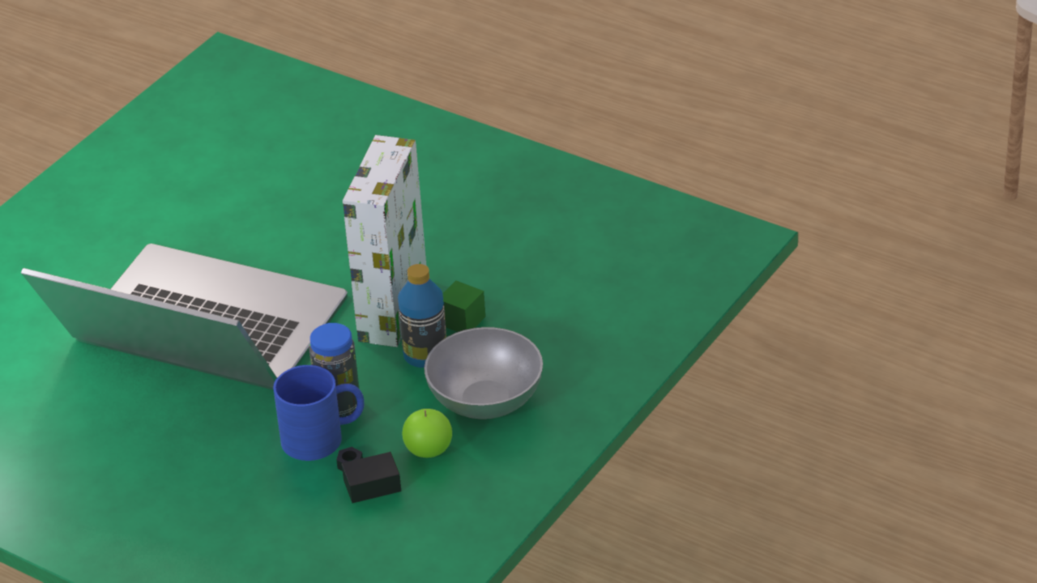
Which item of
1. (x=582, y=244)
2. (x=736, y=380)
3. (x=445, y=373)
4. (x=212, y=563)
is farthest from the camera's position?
(x=736, y=380)

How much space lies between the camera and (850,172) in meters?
5.459

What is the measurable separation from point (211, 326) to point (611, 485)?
129.6 centimetres

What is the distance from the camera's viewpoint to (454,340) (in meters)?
3.802

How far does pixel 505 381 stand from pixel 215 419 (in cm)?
40.6

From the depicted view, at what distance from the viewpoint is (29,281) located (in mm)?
3755

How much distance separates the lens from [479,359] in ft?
12.525

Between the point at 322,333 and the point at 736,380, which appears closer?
the point at 322,333

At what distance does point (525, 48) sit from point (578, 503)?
1.414m

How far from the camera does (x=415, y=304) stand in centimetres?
377.2

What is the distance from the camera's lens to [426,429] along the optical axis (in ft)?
11.989

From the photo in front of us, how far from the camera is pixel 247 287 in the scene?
156.54 inches

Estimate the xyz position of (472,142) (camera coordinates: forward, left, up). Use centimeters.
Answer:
(424.7, 7.1, 23.2)

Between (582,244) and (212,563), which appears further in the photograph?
(582,244)

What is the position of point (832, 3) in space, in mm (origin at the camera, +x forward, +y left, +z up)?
(5928, -684, 627)

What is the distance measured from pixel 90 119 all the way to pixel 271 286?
73.19 inches

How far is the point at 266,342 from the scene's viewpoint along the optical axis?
387.6 centimetres
